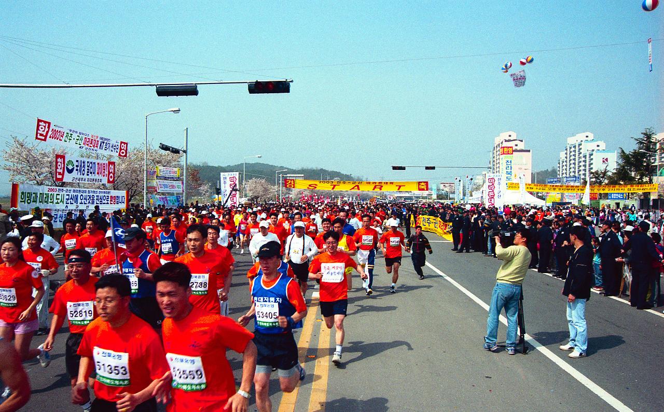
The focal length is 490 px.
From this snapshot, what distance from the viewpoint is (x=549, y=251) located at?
15.7 meters

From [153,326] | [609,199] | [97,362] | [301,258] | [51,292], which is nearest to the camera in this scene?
[97,362]

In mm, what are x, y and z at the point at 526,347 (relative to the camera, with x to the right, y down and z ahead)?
(2748, 1998, 6957)

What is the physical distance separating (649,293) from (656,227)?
1584 centimetres

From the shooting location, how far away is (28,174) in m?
36.9

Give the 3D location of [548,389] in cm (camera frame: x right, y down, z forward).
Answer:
(239, 204, 546)

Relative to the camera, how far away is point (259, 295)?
466 cm

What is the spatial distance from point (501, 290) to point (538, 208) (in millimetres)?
27929

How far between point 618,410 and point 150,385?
4.50 m

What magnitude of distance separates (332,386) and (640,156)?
65.2 metres

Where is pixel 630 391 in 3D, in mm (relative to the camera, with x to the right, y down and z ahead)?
(3306, 2057, 5461)

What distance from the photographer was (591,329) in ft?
27.3

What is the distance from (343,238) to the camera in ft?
33.9

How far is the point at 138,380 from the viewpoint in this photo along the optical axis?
317 centimetres

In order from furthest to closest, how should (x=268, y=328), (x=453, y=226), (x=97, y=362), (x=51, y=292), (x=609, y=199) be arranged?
(x=609, y=199) > (x=453, y=226) > (x=51, y=292) > (x=268, y=328) > (x=97, y=362)

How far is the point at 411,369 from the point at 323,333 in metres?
2.06

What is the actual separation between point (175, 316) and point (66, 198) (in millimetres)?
20456

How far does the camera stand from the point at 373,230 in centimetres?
1162

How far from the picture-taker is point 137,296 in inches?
245

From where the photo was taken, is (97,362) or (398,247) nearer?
(97,362)

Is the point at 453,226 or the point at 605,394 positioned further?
the point at 453,226

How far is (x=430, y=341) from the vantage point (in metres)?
7.34

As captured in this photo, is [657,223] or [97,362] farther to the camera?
[657,223]
